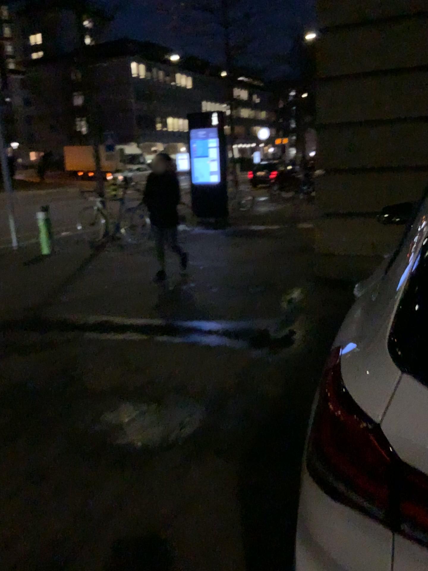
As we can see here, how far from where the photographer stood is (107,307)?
15.9 ft

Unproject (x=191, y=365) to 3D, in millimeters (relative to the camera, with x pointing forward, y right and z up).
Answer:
(3514, -157, -636)

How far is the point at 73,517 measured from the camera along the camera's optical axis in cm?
202

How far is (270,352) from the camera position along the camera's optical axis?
12.3ft

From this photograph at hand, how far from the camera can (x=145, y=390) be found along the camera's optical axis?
3129 mm

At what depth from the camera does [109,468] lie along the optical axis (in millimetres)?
2340

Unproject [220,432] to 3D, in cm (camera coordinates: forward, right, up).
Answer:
(263, 4, -84)

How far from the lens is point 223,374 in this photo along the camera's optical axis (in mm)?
3361

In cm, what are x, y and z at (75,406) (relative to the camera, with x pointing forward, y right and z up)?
(293, -84, -78)

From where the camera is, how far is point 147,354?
12.2 ft

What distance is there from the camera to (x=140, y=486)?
2.21 m

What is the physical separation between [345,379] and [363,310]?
28 cm

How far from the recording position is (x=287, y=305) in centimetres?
478

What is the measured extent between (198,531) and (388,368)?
144 centimetres

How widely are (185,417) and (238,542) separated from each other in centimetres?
99
